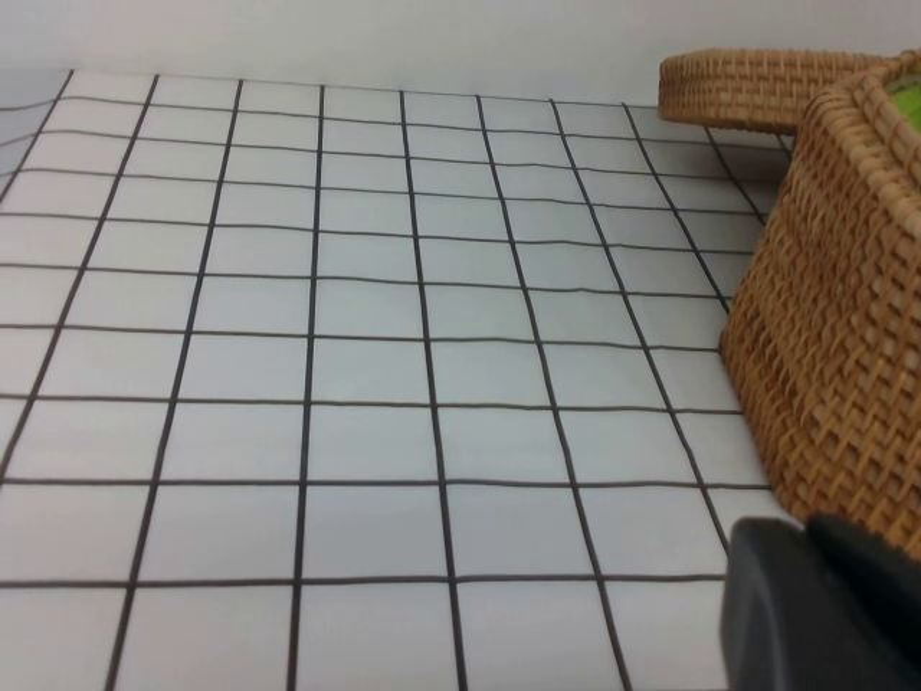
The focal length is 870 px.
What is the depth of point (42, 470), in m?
0.364
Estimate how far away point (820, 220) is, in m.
0.376
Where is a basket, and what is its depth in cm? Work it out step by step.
Pixel: (743, 89)
Edges: (769, 131), (771, 51)
Size in the image = sqrt((771 - 769)^2 + (131 - 51)^2) = 80 px
Real size: about 4.6 cm
Distance = focal length * real size / size in the image = 870 * 4.6 / 80 = 50.0 cm
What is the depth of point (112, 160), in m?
0.564
